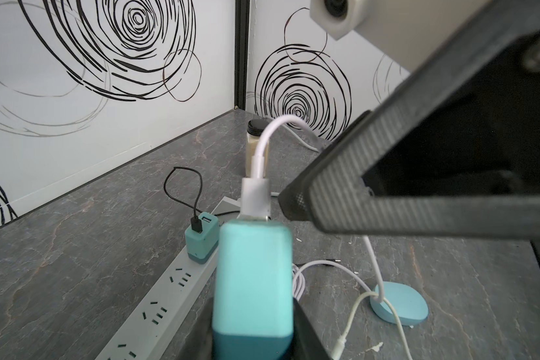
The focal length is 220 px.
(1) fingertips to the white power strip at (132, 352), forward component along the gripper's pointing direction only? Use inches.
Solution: I'd say 2 inches.
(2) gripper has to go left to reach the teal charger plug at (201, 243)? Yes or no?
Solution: Yes
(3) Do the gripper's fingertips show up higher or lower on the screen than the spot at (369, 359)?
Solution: The gripper's fingertips are higher in the photo.
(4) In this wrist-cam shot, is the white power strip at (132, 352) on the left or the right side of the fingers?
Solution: Left, as far as I can tell.
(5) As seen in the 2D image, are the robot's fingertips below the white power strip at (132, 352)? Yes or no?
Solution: No.
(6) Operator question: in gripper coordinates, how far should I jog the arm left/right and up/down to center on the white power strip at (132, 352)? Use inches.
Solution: Go 4 inches left and 6 inches down.
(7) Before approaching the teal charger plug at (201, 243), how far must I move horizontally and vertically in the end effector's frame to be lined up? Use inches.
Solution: The gripper should go 2 inches left and 3 inches down.
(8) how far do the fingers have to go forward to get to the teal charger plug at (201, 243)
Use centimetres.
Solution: Approximately 13 centimetres.
